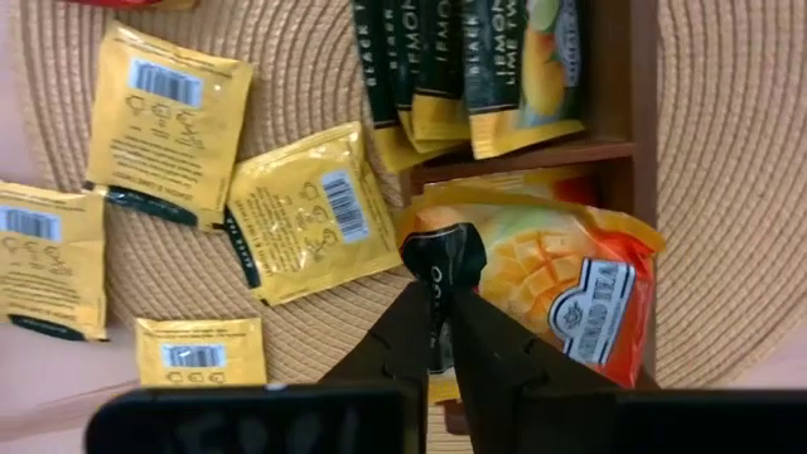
[request] I want to touch the brown tray at (643, 138). How should I move, in my own frame in centimetres?
[reply] 6 right / 4 up / 3 forward
[request] Do you know how far the fingertips are from the orange sachet at (568, 285) in centimetres? Number only.
[reply] 3
